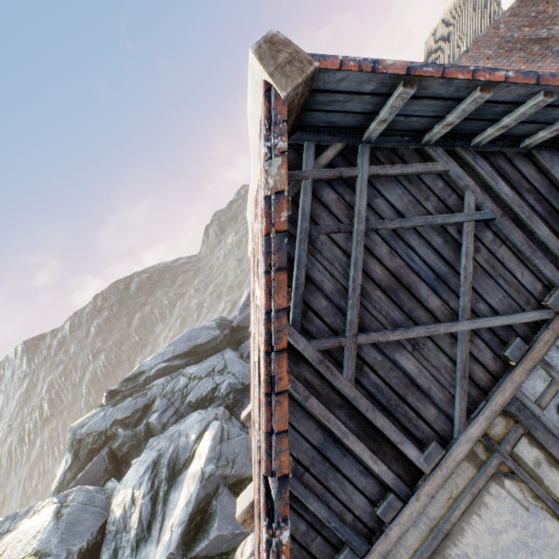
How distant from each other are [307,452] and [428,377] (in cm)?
113

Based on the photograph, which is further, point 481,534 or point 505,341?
point 481,534

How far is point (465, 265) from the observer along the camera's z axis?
2.34m

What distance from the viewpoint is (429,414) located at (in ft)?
7.41

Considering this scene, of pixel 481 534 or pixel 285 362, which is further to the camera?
pixel 481 534

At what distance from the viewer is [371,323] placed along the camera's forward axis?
2.25 meters

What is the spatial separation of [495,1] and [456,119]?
1979 centimetres

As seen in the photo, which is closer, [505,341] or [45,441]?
[505,341]

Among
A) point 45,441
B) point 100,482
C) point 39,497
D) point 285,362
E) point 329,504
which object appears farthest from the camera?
point 45,441

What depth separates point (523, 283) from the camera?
242 centimetres

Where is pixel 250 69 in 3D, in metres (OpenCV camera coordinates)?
(-0.17, -1.25, 1.66)

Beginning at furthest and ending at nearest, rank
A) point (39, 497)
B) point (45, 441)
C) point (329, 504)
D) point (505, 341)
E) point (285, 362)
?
point (45, 441)
point (39, 497)
point (505, 341)
point (329, 504)
point (285, 362)

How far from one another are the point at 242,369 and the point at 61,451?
75.8 metres

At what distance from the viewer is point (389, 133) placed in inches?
89.0

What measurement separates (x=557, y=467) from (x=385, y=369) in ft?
6.94

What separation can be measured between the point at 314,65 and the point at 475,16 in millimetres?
21621

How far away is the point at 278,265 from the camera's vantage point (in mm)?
1518

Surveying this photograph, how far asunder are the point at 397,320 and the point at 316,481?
1.39m

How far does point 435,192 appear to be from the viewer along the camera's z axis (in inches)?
93.4

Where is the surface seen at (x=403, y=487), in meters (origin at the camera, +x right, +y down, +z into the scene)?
(0.96, 1.61, 2.16)

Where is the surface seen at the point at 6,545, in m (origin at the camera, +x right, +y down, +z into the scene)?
(-10.15, 9.89, 10.40)

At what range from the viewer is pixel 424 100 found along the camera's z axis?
188cm

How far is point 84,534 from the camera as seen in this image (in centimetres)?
983
